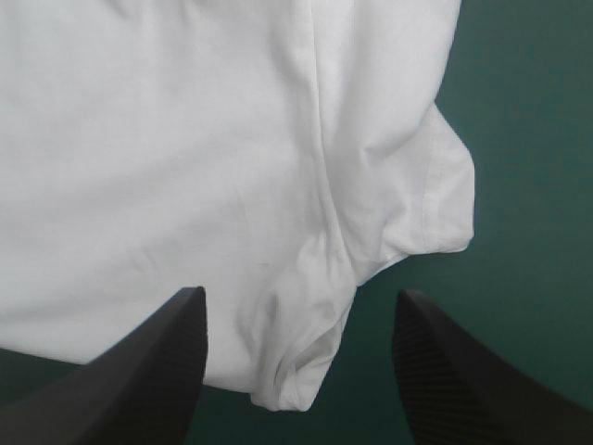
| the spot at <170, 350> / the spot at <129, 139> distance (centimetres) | 17 |
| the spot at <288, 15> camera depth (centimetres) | 23 |
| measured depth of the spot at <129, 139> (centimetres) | 24 |
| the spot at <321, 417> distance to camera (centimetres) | 24 |
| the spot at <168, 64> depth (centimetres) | 23 |
